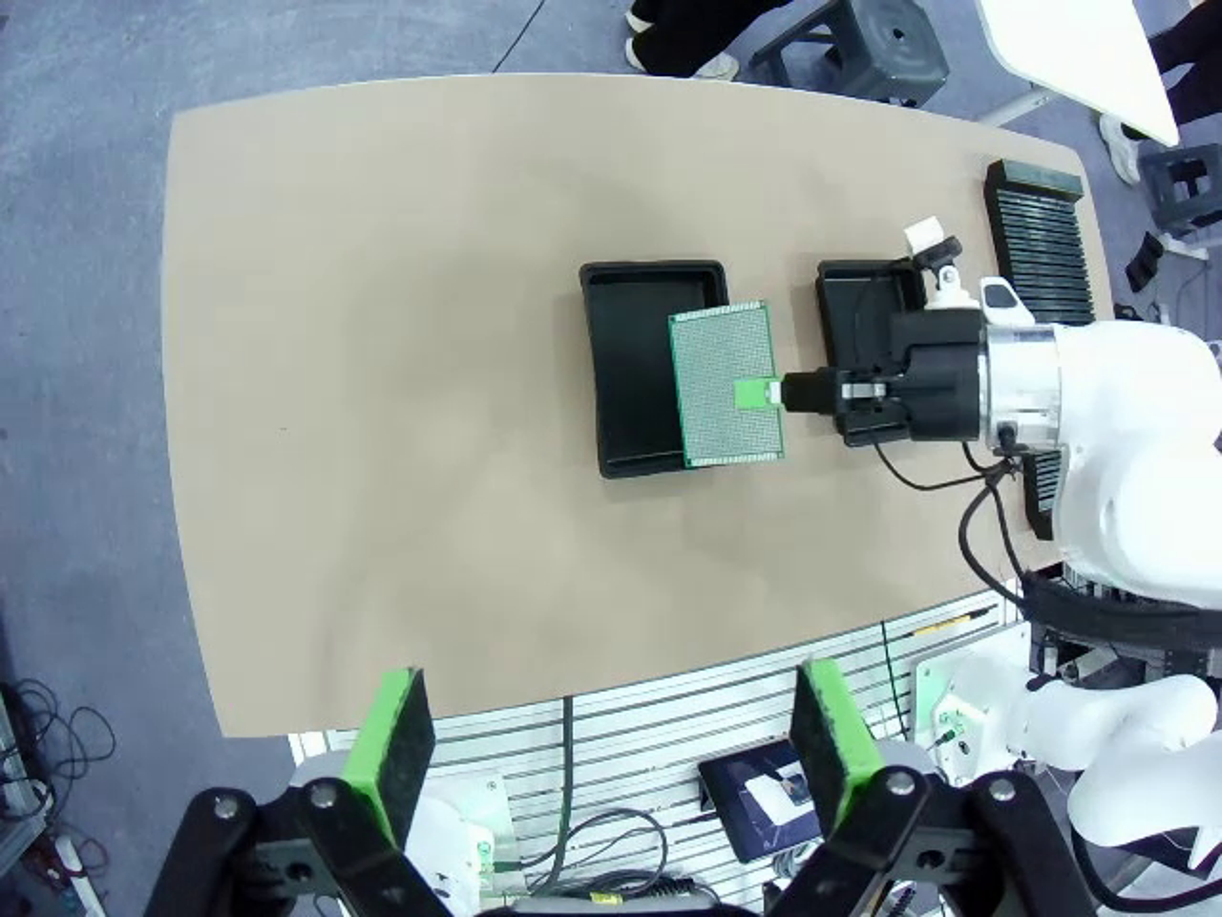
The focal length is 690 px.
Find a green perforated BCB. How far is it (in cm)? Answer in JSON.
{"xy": [724, 383], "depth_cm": 51.3}
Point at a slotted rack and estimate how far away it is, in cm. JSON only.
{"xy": [1041, 228], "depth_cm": 74.4}
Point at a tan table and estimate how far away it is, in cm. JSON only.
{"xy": [384, 383], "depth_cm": 57.2}
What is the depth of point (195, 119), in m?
0.511
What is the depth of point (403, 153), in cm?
56.8
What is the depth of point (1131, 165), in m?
2.034
